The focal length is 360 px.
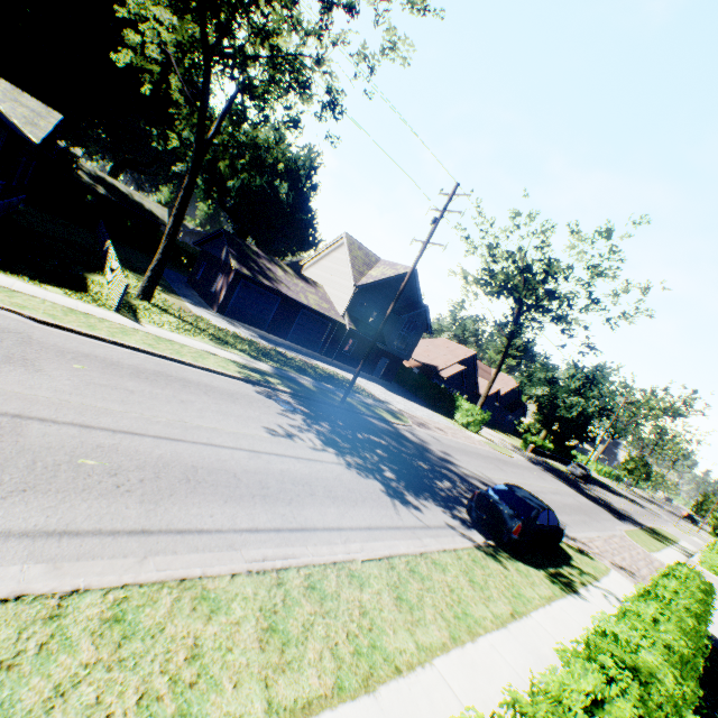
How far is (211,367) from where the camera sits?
13234 mm

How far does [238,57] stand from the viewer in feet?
46.8

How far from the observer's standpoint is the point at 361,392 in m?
24.8

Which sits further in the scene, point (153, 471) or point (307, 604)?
point (153, 471)

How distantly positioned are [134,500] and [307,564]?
2.94 metres

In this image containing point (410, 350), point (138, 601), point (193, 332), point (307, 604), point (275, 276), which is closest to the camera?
point (138, 601)

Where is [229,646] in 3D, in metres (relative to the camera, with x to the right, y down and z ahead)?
(-1.48, 3.28, 4.09)

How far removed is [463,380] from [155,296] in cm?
3474

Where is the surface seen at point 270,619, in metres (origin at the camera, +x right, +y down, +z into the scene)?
(-1.15, 3.40, 4.68)

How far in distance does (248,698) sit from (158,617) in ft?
4.24

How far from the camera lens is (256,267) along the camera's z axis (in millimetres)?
26938

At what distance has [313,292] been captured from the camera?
3195 centimetres

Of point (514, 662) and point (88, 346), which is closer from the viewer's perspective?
point (514, 662)

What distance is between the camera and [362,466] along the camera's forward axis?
38.5 feet

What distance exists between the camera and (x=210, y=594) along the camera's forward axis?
181 inches

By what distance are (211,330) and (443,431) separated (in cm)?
1696

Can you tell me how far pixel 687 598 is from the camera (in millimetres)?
9250

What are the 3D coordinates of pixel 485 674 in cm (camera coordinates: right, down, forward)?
(199, 497, 565)

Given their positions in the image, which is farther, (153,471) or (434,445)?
(434,445)

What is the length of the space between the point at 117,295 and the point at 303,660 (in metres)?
14.9

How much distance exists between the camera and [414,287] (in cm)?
3591

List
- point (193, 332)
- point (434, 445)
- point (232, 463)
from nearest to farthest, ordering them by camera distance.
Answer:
point (232, 463) → point (193, 332) → point (434, 445)

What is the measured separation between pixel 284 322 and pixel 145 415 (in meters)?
21.6
